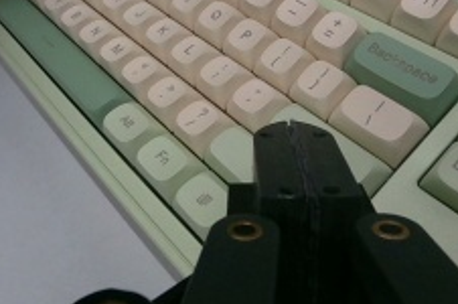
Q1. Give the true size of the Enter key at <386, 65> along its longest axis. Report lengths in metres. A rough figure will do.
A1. My estimate is 0.04 metres.

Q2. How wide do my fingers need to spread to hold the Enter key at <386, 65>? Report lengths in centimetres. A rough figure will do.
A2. roughly 2 centimetres

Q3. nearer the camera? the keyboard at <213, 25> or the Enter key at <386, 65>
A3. The Enter key is the nearer one.

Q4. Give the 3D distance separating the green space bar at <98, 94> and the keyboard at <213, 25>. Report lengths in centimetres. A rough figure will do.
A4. They're about 5 centimetres apart.

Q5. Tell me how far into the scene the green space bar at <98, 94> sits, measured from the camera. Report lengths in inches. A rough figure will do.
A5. The camera is 7 inches from the green space bar at <98, 94>.

